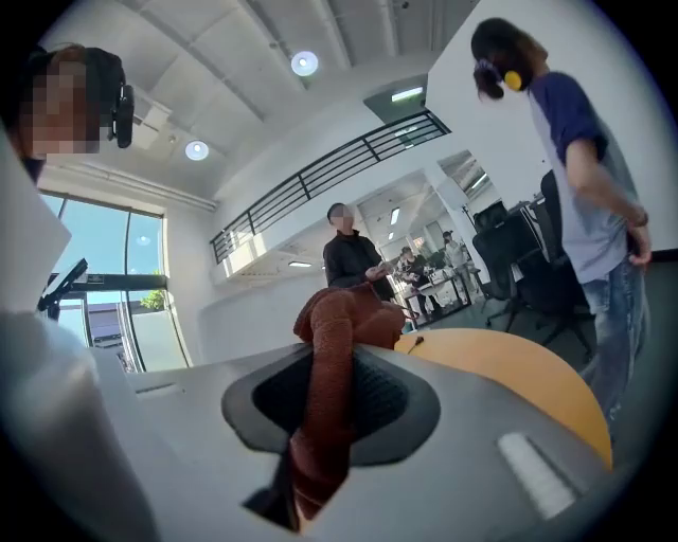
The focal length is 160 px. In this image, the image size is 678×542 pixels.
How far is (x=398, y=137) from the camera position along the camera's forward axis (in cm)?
227.4

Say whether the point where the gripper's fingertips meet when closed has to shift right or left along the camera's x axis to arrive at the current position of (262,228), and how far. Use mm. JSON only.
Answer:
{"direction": "left", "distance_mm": 1553}

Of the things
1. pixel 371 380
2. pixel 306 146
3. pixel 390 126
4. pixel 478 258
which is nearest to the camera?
pixel 371 380

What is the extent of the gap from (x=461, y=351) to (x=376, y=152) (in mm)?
3056

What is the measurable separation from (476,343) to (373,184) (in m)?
2.437

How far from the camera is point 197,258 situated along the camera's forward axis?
3050 mm

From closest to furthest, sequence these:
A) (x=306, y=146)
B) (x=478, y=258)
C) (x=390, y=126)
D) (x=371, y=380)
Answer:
(x=371, y=380)
(x=478, y=258)
(x=390, y=126)
(x=306, y=146)

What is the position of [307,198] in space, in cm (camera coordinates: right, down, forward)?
(-53.7, -125.8, 277.8)

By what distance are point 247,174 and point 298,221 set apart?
2117 millimetres

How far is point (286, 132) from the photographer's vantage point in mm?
2941

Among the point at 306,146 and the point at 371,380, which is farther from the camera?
the point at 306,146

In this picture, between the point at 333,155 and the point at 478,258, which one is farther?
the point at 333,155

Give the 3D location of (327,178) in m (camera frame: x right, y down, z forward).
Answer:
(-0.163, -1.598, 2.661)

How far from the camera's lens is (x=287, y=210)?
9.527 feet

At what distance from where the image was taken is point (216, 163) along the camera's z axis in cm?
304.3

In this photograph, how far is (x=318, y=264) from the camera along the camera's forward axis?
4923 millimetres

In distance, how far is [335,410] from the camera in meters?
0.072

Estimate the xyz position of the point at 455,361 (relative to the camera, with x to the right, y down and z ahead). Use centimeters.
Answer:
(33.8, 27.2, 35.4)

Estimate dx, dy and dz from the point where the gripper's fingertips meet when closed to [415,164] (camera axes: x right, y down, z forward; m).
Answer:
(1.227, -1.634, 1.963)

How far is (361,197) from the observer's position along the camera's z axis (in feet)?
7.670

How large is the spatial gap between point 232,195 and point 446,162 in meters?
4.573

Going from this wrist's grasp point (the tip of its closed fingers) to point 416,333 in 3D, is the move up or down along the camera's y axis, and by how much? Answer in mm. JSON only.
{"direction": "down", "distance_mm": 252}

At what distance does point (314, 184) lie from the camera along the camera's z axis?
8.979ft

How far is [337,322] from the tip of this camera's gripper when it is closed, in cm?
1.8

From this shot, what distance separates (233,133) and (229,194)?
1.469 meters

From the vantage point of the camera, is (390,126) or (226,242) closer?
(390,126)

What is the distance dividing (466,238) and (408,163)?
1437mm
